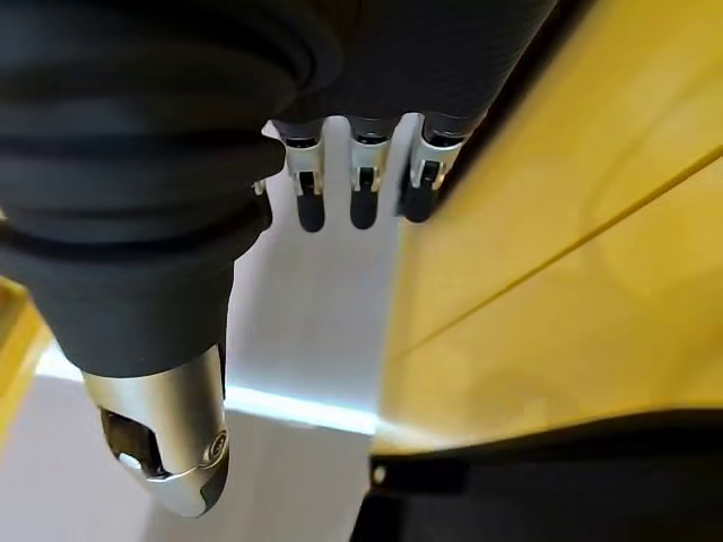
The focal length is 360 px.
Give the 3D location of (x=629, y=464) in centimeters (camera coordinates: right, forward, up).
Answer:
(7.5, 9.3, -4.6)

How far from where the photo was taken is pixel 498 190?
19.3 centimetres

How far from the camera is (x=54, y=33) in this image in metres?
0.038

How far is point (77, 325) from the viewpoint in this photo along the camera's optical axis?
6.7 centimetres

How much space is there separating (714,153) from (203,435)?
0.157 meters

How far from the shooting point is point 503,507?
4.61 inches

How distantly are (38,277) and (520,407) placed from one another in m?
0.145

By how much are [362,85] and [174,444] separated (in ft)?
0.315

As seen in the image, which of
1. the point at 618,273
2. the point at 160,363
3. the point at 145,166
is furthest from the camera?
the point at 618,273

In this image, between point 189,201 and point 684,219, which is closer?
point 189,201

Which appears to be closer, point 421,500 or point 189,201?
point 189,201

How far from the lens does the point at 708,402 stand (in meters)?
0.083

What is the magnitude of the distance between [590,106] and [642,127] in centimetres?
3.1

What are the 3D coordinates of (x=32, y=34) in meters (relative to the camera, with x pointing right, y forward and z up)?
(-0.034, 0.038, 0.028)

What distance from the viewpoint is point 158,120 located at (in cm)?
4.7

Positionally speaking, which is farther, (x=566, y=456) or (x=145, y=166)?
(x=566, y=456)

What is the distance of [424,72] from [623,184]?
0.092m

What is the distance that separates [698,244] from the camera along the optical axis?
0.094 metres

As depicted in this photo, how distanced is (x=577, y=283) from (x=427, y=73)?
0.096 metres

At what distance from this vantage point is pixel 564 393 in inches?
4.77

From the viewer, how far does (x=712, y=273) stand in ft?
0.294

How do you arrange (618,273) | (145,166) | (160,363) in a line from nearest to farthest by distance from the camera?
(145,166), (160,363), (618,273)

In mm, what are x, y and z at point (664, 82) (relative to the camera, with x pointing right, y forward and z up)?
(104, 114, 66)
